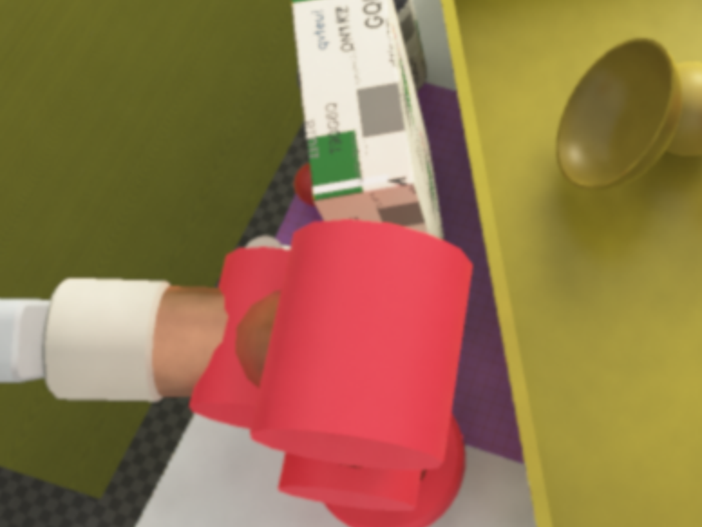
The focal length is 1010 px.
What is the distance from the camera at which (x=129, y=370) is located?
63.1cm

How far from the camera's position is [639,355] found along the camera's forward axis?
2.657 feet

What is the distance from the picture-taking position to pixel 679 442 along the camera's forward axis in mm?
780

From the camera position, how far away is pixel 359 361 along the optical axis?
1.459 feet

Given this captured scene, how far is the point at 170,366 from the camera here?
2.071 ft

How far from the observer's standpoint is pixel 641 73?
0.825 metres

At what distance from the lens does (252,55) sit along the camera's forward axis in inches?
56.50

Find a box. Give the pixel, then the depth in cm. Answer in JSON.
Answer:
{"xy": [359, 89], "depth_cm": 60.4}

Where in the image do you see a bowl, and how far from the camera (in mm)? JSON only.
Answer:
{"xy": [619, 116], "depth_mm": 846}
